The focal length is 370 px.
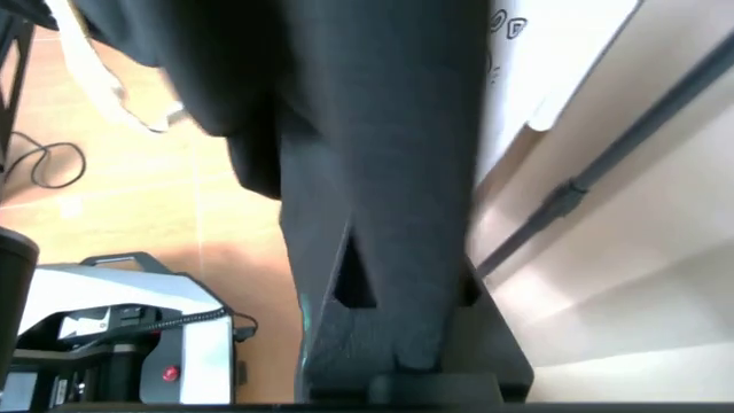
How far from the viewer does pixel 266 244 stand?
46.27 inches

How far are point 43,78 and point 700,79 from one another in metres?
1.852

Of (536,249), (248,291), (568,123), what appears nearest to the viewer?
(568,123)

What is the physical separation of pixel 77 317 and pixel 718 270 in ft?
3.951

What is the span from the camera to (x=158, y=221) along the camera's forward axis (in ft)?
3.810

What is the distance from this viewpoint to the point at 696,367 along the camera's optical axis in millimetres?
587

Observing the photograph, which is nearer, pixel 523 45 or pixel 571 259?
pixel 523 45

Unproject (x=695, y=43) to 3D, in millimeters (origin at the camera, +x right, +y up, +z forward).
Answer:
(459, 225, 499)

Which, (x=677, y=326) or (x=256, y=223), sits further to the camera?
(x=256, y=223)

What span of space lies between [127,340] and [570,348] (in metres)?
1.019

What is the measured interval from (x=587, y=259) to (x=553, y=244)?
7.2 centimetres

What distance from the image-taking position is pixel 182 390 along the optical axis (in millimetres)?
757

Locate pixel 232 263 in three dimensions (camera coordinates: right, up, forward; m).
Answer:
(-0.396, -0.171, 1.131)

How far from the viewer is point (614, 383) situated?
0.770m

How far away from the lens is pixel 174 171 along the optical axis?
4.115 ft

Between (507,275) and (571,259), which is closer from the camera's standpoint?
(571,259)

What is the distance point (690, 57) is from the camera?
1.688ft

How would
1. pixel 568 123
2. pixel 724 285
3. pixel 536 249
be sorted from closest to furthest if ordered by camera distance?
pixel 724 285
pixel 568 123
pixel 536 249

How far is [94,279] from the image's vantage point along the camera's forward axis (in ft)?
2.731

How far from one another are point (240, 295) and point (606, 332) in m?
0.925

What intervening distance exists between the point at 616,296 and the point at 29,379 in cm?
115.9

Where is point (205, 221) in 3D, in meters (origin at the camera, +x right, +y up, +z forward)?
(-0.498, -0.047, 1.183)

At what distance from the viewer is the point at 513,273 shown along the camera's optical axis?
38.61 inches
